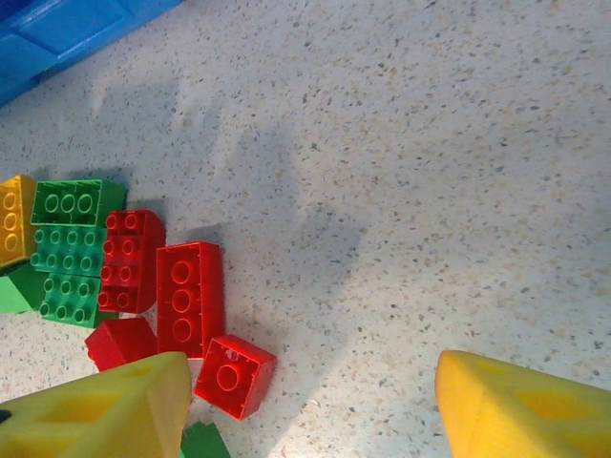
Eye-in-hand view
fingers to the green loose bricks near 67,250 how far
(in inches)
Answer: I estimate 8.9 in.
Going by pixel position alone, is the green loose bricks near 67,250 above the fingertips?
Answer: Yes.
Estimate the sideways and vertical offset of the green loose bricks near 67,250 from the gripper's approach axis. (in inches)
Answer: It's 6.4 in left and 1.9 in down.
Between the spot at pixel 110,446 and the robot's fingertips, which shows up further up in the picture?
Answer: The robot's fingertips are further up in the picture.
